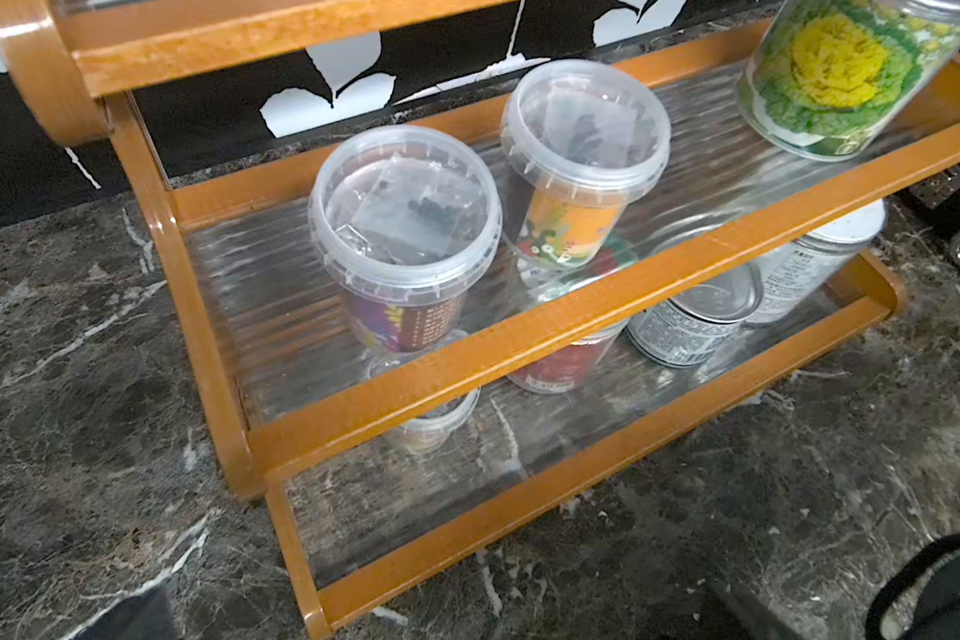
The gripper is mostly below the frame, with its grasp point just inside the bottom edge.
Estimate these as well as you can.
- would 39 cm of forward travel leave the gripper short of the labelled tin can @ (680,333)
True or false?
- false
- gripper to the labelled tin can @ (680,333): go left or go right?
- right
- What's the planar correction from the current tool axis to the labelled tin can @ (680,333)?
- 16.6 cm to the right, 9.4 cm down
